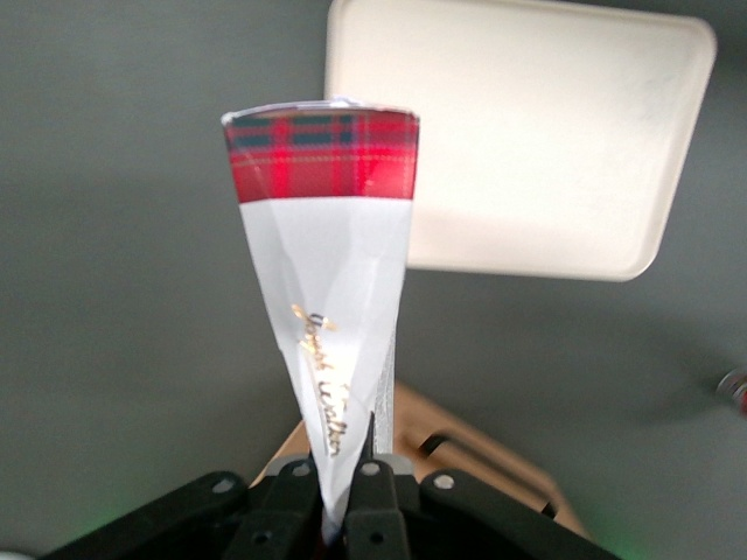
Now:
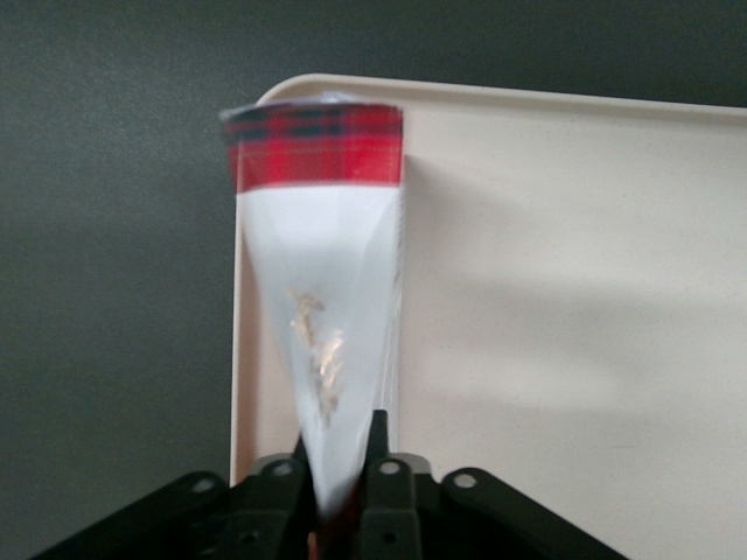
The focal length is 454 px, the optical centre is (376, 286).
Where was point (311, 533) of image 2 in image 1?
on the gripper
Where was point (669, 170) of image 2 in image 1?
[538, 33]
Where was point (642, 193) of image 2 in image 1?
[525, 44]
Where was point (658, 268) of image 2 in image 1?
[531, 83]
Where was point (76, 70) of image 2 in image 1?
out of view
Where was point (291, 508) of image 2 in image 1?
on the gripper
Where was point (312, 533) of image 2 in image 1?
on the gripper
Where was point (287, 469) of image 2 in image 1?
on the gripper
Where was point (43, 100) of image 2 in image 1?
out of view
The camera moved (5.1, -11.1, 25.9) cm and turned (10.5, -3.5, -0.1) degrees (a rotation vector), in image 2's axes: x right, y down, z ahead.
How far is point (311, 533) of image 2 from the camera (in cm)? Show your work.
Same point in image 1: it moves with the camera, so can't triangulate
Depth ≈ 11.7 cm
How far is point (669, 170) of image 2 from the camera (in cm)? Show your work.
Same point in image 1: (538, 33)
Lens distortion: small
Corrected for the turn = (538, 33) rotated by (-10.5, 3.5, 0.1) degrees = (556, 129)
Disparity in x = 556 - 669 = -113 px
Pixels from centre = 556 - 376 = 180 px
Depth = (focal length × move right - pixels from centre × move ahead) / disparity = (454 × 5.1 - 180 × 25.9) / (-113) = (2315.4 - 4662) / (-113) = -2346.6 / (-113) = 20.8 cm
